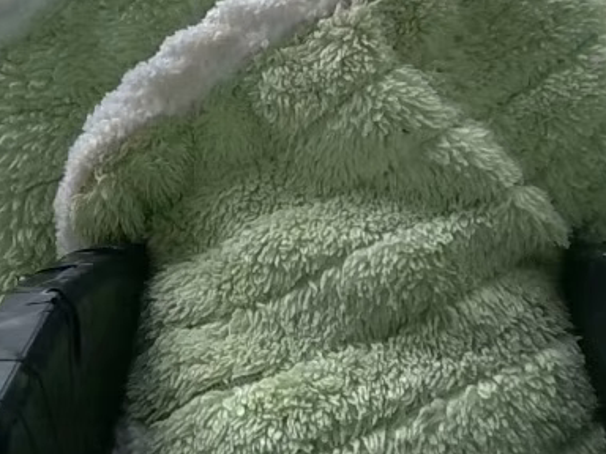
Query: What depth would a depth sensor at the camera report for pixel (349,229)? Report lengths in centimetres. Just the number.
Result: 8.4
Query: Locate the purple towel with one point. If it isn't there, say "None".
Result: None
